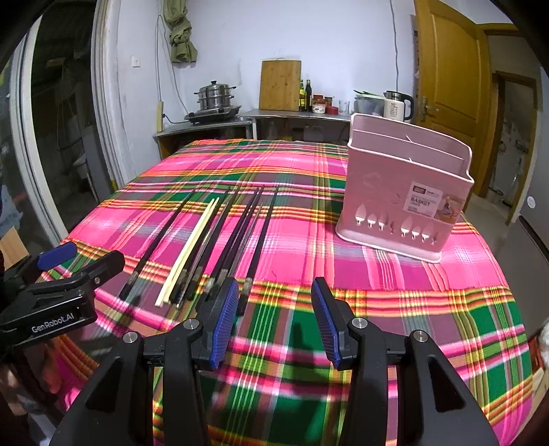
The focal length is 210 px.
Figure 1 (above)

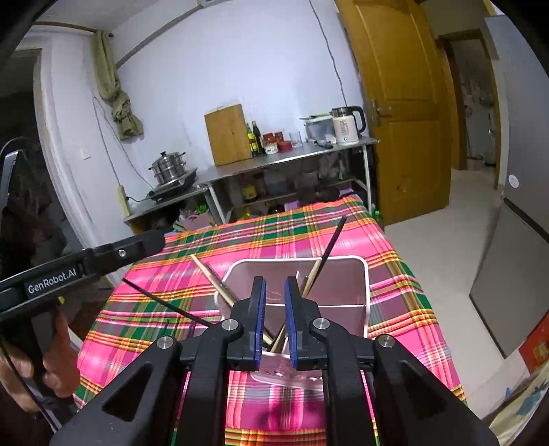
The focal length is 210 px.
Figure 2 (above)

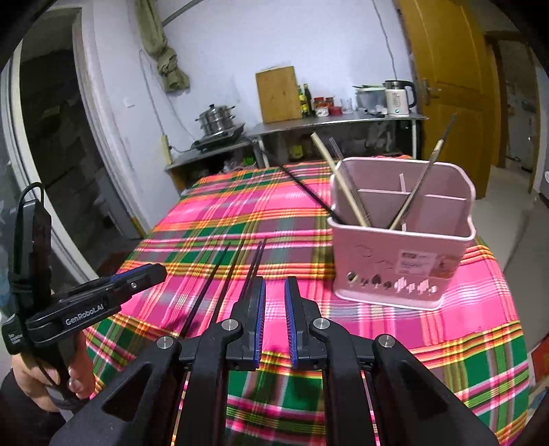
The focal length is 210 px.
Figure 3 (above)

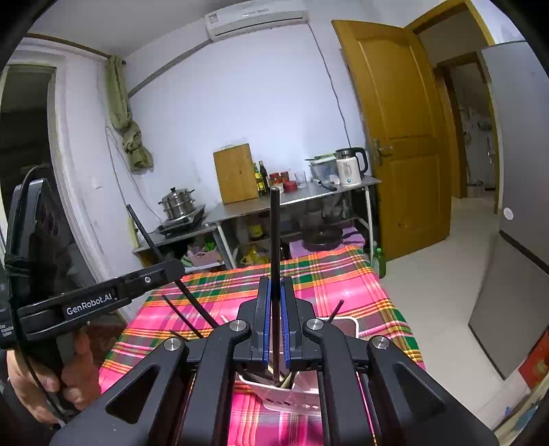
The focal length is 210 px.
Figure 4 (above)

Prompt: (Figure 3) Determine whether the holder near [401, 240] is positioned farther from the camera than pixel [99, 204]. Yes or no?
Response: no

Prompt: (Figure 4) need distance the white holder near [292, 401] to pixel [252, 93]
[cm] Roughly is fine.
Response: 180 centimetres

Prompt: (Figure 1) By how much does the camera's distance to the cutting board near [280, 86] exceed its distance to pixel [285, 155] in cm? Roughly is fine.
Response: 85 centimetres

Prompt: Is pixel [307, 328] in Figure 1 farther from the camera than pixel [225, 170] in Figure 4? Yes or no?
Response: no

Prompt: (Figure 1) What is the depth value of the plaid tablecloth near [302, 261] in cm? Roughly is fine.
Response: 21 centimetres

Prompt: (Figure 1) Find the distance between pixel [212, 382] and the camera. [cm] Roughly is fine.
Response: 12 centimetres

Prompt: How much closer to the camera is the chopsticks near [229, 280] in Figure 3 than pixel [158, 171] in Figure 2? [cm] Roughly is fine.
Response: 99 centimetres

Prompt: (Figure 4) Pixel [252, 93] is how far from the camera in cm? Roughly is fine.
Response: 142 centimetres

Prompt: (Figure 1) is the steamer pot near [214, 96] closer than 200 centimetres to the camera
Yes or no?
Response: yes

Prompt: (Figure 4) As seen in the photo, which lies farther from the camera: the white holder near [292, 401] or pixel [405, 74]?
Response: pixel [405, 74]

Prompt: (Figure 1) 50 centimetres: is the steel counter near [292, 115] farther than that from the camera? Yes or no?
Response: yes

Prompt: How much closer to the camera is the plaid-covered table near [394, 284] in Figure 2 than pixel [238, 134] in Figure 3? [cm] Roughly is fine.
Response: 110 centimetres

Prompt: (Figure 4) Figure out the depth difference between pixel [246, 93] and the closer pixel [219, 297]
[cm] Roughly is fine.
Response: 84 centimetres

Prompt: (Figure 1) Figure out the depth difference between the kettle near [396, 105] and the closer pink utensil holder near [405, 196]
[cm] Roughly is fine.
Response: 78 centimetres

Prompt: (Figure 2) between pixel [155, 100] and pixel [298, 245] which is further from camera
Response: pixel [155, 100]

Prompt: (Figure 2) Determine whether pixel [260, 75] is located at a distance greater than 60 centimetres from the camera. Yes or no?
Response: yes

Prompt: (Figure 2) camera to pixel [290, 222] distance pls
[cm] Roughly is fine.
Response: 57 centimetres

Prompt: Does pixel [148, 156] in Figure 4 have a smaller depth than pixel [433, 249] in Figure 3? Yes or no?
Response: no

